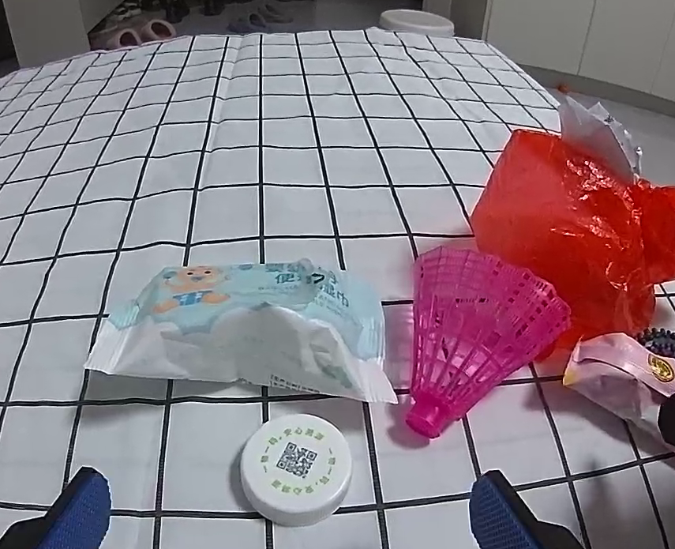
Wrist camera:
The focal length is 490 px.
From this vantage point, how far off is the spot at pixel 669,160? Around 1403 mm.
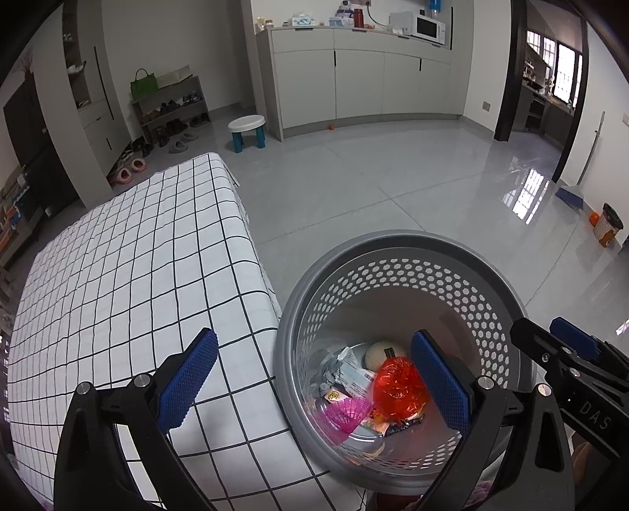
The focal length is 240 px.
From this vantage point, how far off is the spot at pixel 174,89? Around 1816 mm.
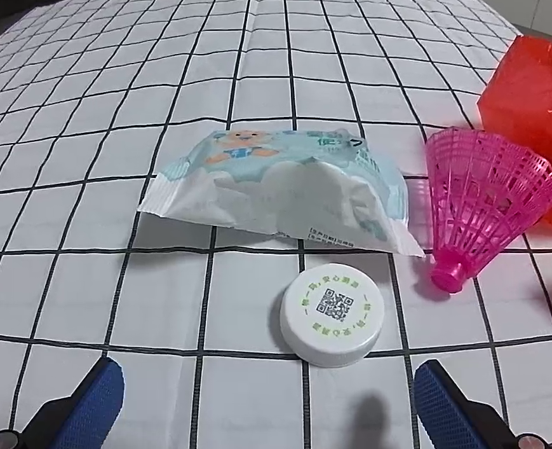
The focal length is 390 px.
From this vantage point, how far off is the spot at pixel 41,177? Around 203 mm.
